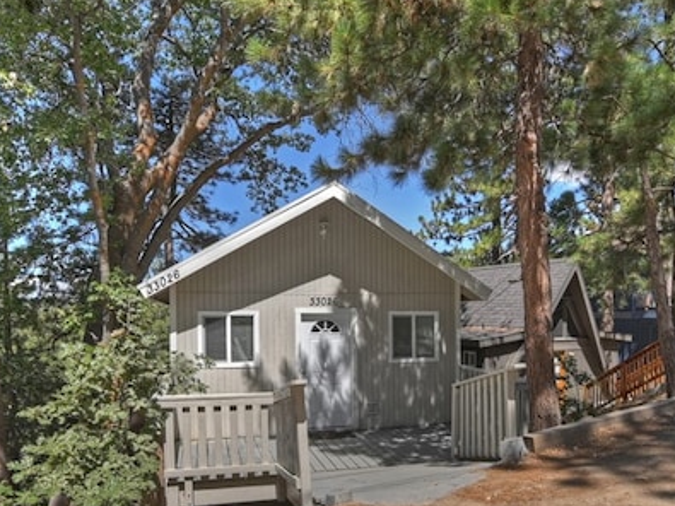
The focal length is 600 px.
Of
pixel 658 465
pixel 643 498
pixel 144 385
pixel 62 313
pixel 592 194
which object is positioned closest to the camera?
pixel 643 498

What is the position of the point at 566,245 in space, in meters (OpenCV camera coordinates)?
(5.90, -0.19, 15.19)

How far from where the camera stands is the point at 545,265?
6771 millimetres

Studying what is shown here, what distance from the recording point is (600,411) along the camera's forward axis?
11.6 m

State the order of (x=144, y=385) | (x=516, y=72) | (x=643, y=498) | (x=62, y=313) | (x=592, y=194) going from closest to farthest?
(x=643, y=498) < (x=144, y=385) < (x=516, y=72) < (x=62, y=313) < (x=592, y=194)

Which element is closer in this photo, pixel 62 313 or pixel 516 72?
pixel 516 72

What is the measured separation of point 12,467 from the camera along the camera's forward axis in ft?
18.7

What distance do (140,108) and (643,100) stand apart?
380 inches

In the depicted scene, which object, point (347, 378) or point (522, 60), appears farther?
point (347, 378)

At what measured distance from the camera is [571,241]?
14.8 m

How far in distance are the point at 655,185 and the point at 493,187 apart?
143 inches

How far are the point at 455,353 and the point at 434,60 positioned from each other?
5.75 meters

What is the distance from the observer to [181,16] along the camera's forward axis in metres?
13.6

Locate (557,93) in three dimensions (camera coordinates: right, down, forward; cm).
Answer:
(306, -220, 831)

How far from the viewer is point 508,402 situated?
21.7 feet

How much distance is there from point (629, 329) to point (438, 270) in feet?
49.6

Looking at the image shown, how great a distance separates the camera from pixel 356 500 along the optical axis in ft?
16.5

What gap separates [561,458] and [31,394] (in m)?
9.11

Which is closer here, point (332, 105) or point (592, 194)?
point (332, 105)

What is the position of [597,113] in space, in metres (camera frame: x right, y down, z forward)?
(3.07, -1.63, 7.04)

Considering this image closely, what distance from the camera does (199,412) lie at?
19.2 ft

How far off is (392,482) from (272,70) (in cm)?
695

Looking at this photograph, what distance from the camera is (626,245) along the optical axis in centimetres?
1307
